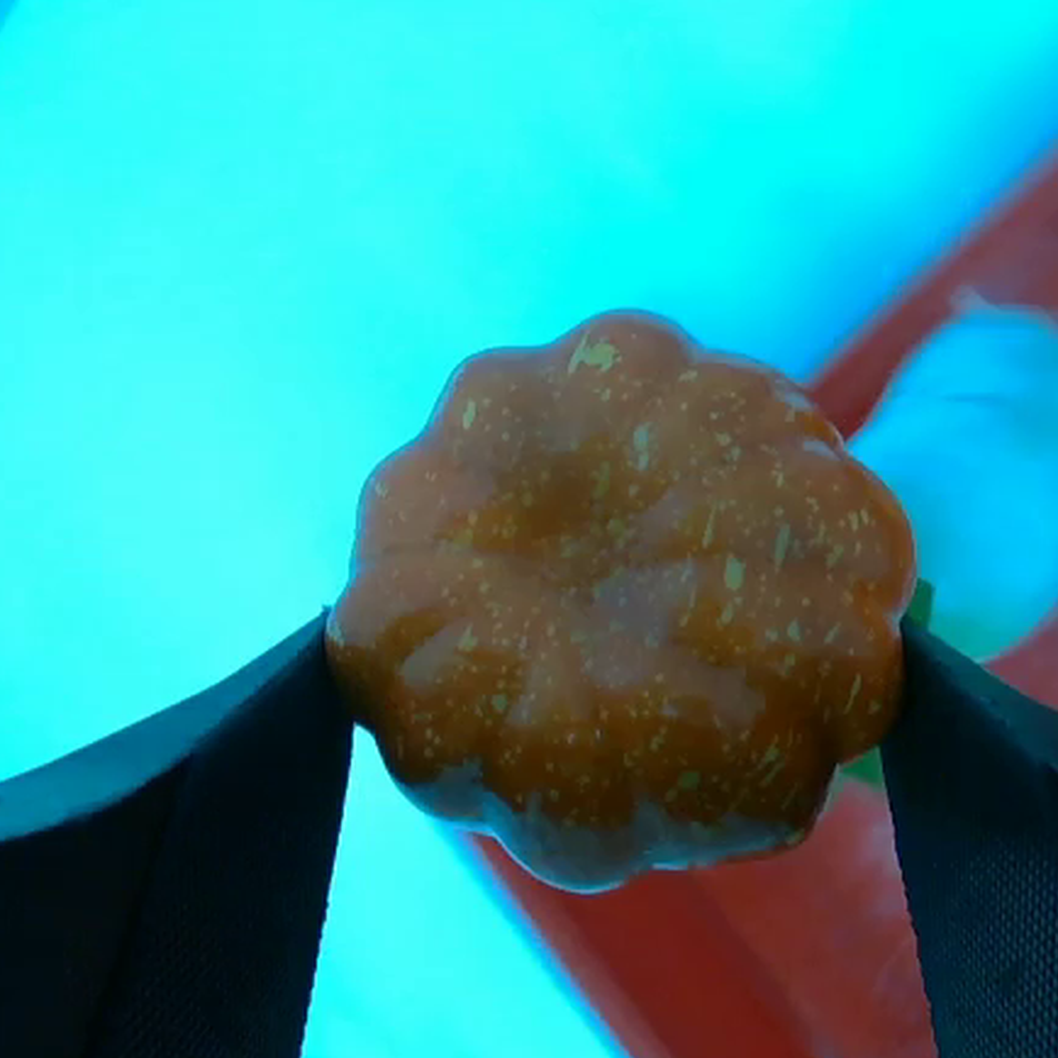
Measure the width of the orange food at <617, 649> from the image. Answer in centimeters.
About 7.9 cm.
